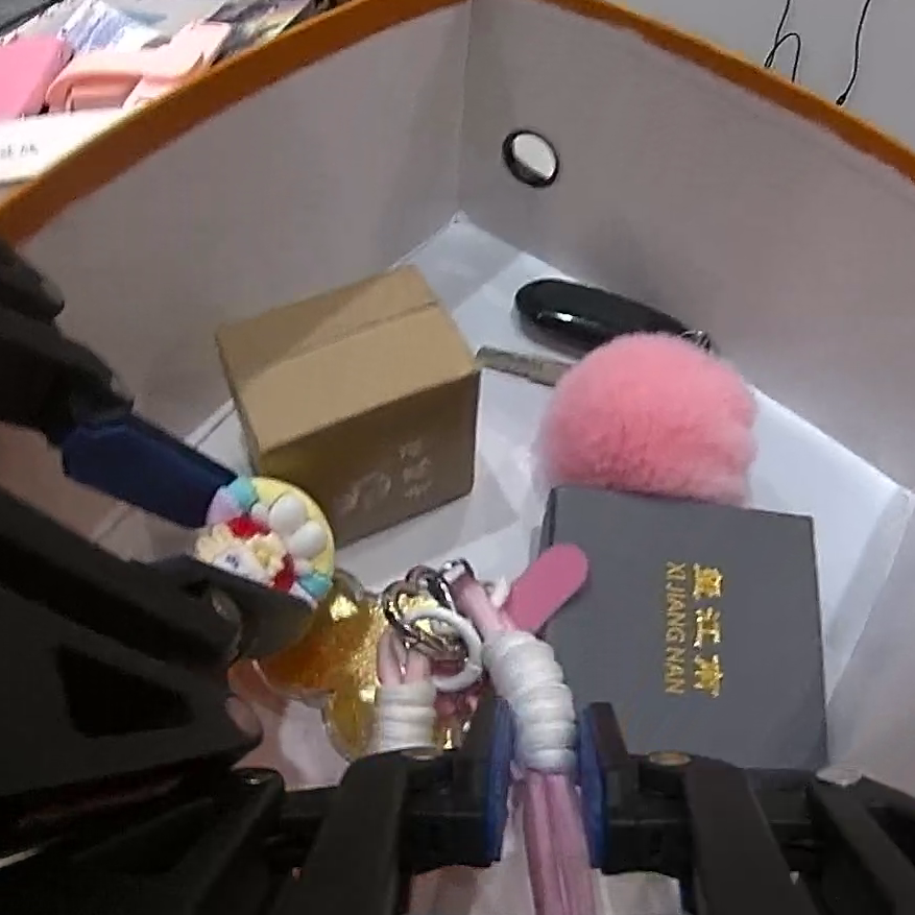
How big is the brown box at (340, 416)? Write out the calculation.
True size ≈ 5.8 cm
Edges: (248, 446), (476, 372)
Size in the image = √((476 - 248)² + (446 - 372)²) = 240 px
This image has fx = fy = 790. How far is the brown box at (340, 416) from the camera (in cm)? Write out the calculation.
Depth = focal length × true size / size in the image = 790 × 5.8 / 240 = 19.1 cm
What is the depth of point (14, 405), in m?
0.119
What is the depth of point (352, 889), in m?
0.064
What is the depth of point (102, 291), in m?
0.164
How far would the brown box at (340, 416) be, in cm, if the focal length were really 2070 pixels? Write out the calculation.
Depth = focal length × true size / size in the image = 2070 × 5.8 / 240 = 50.0 cm
